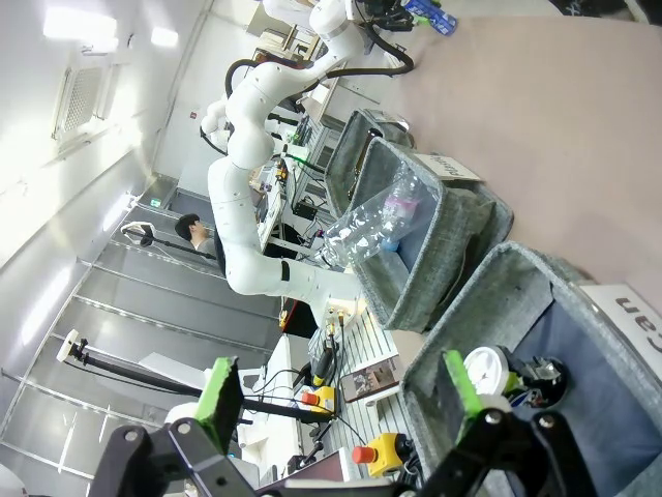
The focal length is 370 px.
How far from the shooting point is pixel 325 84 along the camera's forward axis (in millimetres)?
2173

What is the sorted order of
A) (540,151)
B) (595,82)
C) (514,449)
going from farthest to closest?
1. (540,151)
2. (595,82)
3. (514,449)

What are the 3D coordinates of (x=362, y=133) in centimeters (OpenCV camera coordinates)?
(8.4, -32.4, 94.6)

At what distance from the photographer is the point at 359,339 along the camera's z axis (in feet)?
3.33

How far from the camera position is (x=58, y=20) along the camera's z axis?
1.69 meters

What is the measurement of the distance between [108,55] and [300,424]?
3472mm

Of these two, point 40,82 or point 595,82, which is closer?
point 595,82

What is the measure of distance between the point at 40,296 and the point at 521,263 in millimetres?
4058

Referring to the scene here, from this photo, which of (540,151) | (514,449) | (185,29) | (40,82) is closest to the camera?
(514,449)

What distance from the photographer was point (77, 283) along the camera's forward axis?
374.4 cm

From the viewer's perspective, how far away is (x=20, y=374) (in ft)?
7.96

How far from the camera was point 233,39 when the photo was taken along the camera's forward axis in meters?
4.88

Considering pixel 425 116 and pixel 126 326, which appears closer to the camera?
pixel 425 116

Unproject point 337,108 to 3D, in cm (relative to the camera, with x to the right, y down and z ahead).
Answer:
(5.4, -114.0, 273.1)

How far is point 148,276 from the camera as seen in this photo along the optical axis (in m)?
4.32

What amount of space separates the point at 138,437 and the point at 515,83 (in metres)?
0.61

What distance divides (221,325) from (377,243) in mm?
4140

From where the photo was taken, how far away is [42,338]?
117.14 inches

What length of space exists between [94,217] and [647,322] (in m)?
4.84

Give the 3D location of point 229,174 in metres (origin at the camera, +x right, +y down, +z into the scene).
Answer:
(-0.250, -0.200, 0.882)

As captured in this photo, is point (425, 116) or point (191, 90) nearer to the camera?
point (425, 116)

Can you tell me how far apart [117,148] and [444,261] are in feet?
14.72

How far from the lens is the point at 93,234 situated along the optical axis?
399.9cm
